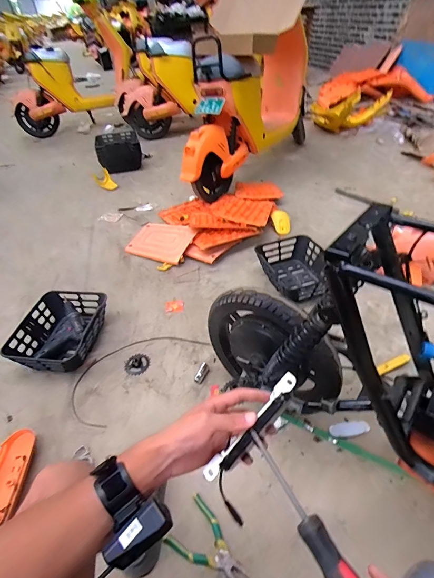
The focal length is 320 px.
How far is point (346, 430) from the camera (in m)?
0.872
